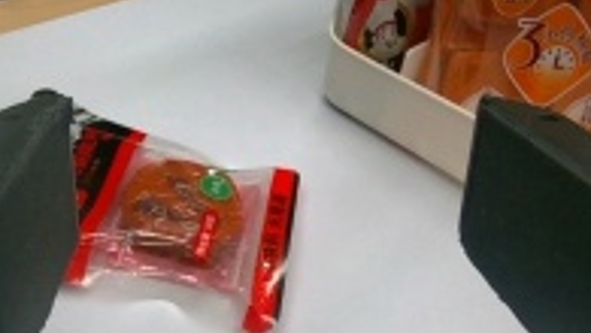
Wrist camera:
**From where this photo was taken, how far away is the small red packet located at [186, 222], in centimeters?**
Maybe 30.8 centimeters.

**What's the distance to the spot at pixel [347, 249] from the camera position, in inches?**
Somewhere near 13.7 inches.

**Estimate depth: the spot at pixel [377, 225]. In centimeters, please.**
36.7 centimeters from the camera.

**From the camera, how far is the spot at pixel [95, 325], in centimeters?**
Estimated at 27.7 centimeters.

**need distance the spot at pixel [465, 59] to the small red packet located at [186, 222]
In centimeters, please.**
Just about 19.3 centimeters.

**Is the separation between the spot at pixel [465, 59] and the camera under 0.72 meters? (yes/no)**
yes

